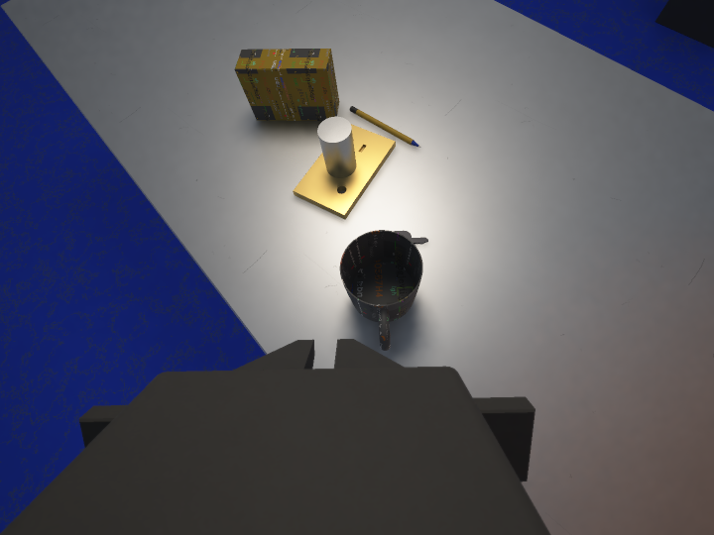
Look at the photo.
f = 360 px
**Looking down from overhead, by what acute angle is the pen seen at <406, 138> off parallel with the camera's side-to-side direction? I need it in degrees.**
40

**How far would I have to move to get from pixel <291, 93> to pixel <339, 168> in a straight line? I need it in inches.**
5.1

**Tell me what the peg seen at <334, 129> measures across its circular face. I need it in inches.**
1.5

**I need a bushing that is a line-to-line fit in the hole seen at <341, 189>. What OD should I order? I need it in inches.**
0.5

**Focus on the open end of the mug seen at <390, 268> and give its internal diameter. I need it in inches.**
3.0

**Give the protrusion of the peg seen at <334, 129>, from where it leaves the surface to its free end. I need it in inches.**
2.5

